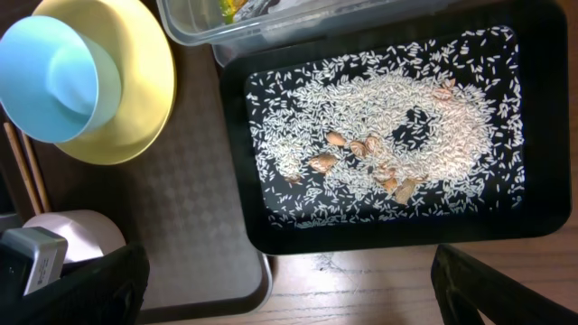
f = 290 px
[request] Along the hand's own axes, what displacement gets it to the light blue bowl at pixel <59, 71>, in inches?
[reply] left 10.1, then up 1.1, then forward 10.4
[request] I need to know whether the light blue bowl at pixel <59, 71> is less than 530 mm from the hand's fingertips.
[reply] yes
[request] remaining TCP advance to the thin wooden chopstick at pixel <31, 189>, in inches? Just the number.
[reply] 9.4
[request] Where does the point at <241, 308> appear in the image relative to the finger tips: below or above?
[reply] below
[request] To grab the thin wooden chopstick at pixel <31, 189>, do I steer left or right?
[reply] left
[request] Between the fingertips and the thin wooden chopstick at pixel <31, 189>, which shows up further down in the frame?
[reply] the fingertips
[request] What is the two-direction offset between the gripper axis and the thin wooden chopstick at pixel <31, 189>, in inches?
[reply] left 12.5, then down 4.3
